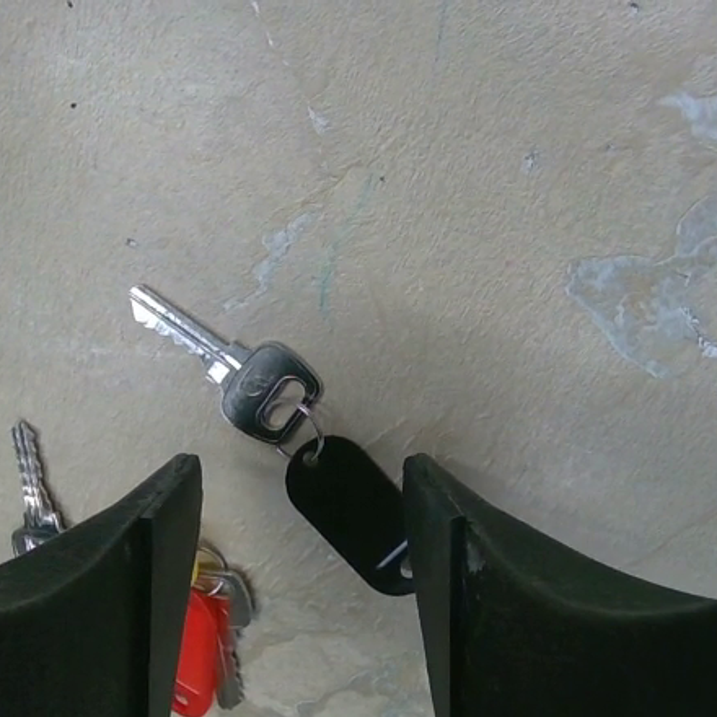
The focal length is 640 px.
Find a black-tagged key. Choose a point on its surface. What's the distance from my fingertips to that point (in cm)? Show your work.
Where the fingertips would meet: at (300, 467), depth ≈ 15.0 cm
Black-tagged key: at (344, 492), depth ≈ 16.3 cm
Ahead = object depth - fingertip depth = 16.3 - 15.0 = 1.3 cm
Right of the fingertips ≈ 1.1 cm
Down from the fingertips ≈ 0.8 cm
Straight-line distance = √(ahead² + right² + down²) = √(1.3² + 1.1² + 0.8²) = 1.9 cm
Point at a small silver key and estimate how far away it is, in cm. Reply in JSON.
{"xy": [43, 522], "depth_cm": 18.7}
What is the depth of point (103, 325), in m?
0.164
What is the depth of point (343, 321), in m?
0.153
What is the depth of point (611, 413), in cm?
14.8
